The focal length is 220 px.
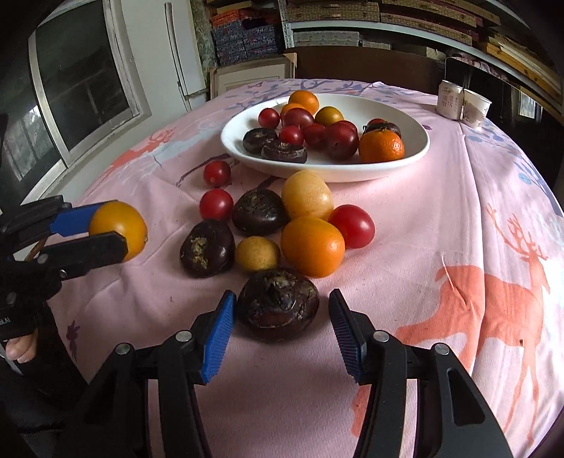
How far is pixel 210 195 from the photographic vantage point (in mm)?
171

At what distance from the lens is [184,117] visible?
438 mm

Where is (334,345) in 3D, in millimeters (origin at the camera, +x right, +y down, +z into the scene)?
(27, 56, 105)

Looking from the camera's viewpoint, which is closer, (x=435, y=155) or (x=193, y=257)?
(x=193, y=257)

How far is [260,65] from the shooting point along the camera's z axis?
3.438 feet

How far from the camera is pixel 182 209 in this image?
0.20m

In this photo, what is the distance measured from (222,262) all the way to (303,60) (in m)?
1.39

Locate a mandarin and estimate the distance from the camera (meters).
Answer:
(381, 146), 0.167 meters

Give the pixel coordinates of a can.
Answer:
(449,95)

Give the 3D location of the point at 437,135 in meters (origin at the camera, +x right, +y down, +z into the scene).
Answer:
(0.258, -0.176, 0.265)

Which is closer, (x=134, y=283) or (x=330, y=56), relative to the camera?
(x=134, y=283)

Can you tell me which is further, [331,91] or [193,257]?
[331,91]

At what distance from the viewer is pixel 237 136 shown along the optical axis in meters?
0.26

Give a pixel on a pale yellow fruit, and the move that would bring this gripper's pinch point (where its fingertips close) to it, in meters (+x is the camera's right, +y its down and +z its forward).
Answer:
(307, 196), offset (0.015, -0.066, 0.014)

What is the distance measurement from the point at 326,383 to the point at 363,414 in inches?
1.03

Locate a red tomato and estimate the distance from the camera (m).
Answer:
(351, 226), 0.134 m

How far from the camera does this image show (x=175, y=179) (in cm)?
24.9

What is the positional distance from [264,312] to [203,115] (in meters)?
0.50

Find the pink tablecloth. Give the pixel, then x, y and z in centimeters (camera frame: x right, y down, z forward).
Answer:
[441,226], at (13.3, -1.2, 14.9)

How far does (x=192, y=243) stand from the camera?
146 millimetres

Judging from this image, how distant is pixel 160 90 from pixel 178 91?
15.5cm

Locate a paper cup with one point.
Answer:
(475, 107)

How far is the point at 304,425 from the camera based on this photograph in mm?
74
